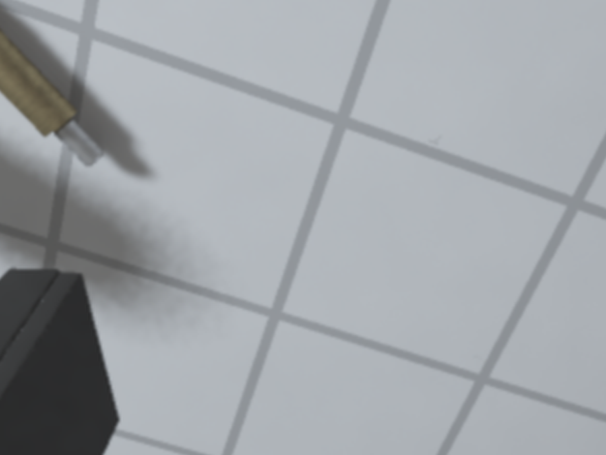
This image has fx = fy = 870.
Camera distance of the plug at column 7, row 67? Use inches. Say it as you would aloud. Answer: Eight inches.
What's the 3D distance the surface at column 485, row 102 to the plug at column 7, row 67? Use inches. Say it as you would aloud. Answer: Four inches.
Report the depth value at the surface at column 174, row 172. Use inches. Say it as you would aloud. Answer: Eight inches.
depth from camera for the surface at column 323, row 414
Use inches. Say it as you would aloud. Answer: Ten inches.
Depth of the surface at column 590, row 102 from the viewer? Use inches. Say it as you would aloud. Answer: Seven inches.
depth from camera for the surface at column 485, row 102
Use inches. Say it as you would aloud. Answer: Eight inches.
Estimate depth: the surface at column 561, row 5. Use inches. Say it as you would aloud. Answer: Seven inches.
